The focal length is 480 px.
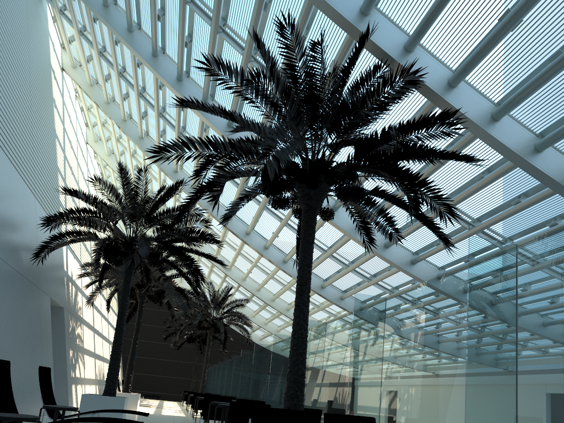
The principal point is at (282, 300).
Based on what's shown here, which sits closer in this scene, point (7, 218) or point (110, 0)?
point (7, 218)

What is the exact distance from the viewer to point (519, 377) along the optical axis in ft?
14.1

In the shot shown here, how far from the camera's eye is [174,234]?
471 inches

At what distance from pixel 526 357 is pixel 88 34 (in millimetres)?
18232

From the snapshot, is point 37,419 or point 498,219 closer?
point 37,419

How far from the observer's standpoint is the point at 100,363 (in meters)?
23.5

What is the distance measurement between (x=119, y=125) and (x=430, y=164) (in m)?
13.9

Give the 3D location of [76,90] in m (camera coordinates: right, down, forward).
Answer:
(-9.56, -9.79, 22.31)

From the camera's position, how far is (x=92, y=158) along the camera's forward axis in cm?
2701

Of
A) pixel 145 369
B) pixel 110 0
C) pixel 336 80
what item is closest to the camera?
pixel 336 80

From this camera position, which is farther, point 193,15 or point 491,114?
point 193,15

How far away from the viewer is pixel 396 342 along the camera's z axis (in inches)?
265

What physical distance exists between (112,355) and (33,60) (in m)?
9.22

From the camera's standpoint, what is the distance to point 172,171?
19466mm

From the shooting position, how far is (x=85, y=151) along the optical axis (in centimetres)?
2409

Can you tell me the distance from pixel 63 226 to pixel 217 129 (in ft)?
22.5

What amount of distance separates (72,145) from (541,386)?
21037 mm

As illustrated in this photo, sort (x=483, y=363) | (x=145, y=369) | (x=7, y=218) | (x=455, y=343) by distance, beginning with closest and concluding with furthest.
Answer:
1. (x=483, y=363)
2. (x=455, y=343)
3. (x=7, y=218)
4. (x=145, y=369)

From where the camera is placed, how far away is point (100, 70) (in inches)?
682

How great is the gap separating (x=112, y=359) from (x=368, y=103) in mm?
8732

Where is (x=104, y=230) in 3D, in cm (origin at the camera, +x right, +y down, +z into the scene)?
(-448, -178, 1214)

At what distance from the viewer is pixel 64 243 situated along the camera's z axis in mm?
13034

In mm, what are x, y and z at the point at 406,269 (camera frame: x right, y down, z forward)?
(3698, -947, 14296)
